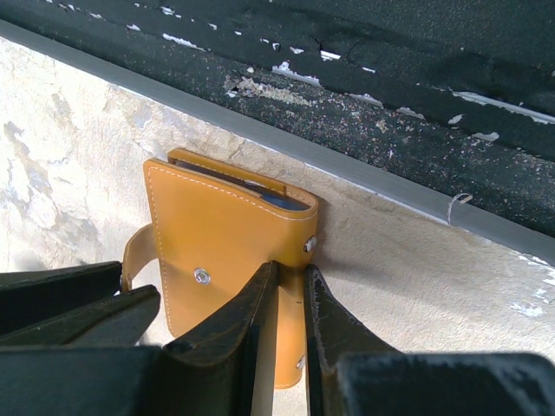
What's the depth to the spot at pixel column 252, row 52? 11.9 cm
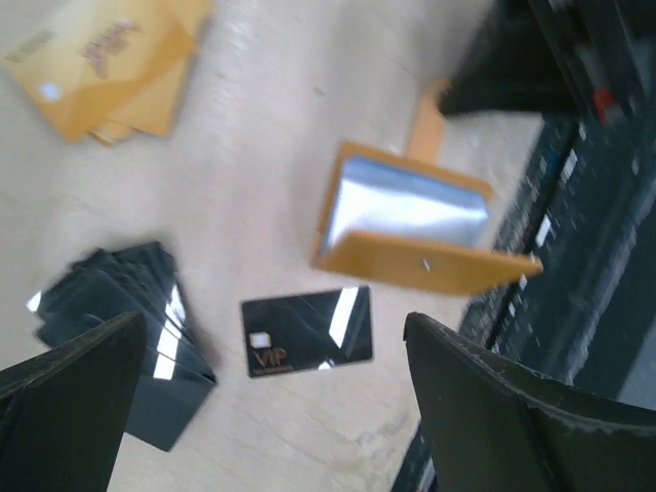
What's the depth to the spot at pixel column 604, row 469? 5.6 cm
